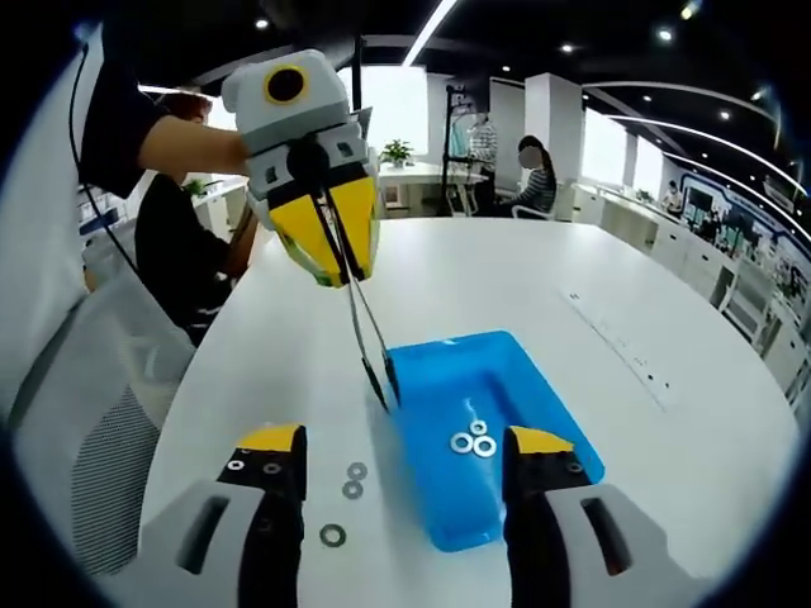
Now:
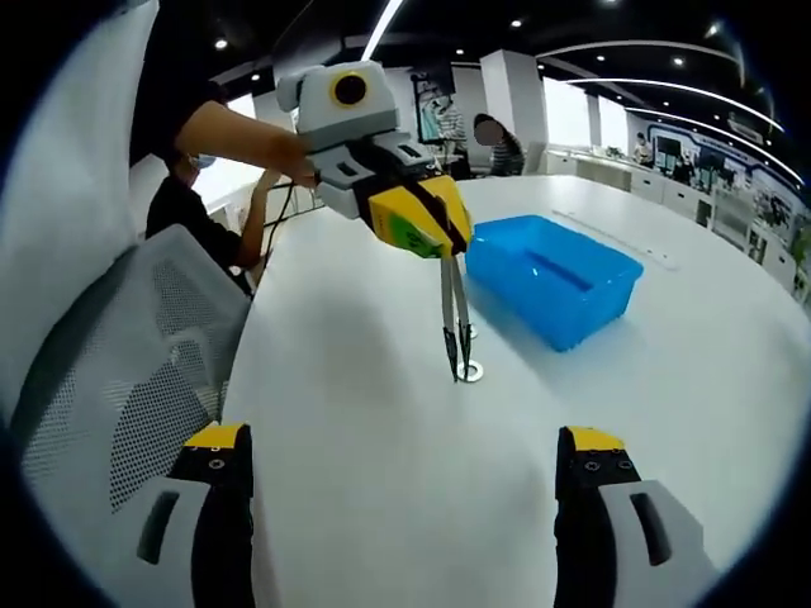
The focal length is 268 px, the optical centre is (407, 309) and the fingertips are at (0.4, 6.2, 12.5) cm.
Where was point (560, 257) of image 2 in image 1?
[518, 397]
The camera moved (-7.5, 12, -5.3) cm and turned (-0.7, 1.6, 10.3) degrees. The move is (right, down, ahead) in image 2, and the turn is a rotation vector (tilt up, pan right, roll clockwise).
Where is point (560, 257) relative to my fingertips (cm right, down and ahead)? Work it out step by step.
In image 1: (518, 397)
Lens distortion: too large to triangulate
Depth: about 27.8 cm
Right of the camera: about 18.3 cm
Down from the camera: about -6.1 cm
From the fingertips = (right, down, depth) - fingertips = (18.3, -6.1, 27.8) - (0.4, 6.2, 12.5) = (17.9, -12.3, 15.3) cm
Between the fingers? no
